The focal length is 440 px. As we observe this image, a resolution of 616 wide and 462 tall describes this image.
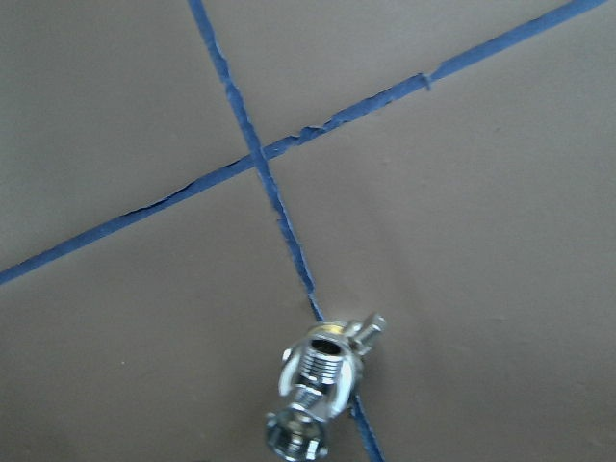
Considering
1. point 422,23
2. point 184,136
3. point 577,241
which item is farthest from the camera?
point 184,136

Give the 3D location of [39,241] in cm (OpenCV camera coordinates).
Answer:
(-21.4, 0.9, 35.4)

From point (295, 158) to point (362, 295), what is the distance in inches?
4.23

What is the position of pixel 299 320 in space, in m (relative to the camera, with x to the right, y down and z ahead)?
(-0.007, 0.064, 0.312)

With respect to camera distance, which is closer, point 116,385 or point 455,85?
point 455,85

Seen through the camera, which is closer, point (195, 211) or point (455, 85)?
point (455, 85)

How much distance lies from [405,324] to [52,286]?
10.74 inches

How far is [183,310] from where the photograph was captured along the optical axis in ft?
1.08

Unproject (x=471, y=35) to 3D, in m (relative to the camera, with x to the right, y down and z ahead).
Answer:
(0.108, -0.130, 0.297)

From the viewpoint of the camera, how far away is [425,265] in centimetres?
29.7

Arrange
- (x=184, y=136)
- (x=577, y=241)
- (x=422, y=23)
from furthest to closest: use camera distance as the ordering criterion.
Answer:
(x=184, y=136), (x=422, y=23), (x=577, y=241)

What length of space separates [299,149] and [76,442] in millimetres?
282

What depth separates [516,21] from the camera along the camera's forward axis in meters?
0.29

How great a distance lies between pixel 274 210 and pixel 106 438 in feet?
0.71

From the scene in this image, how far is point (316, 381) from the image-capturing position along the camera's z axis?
0.21 metres

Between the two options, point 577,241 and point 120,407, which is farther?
point 120,407

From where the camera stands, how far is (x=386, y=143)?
305 millimetres

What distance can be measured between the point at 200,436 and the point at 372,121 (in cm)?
25.6

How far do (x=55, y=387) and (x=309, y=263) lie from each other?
0.739 ft

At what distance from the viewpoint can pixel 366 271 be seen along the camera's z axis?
11.98 inches

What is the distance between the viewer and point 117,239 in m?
0.34

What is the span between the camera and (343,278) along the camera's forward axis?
0.31m

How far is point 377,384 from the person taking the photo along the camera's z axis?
300mm
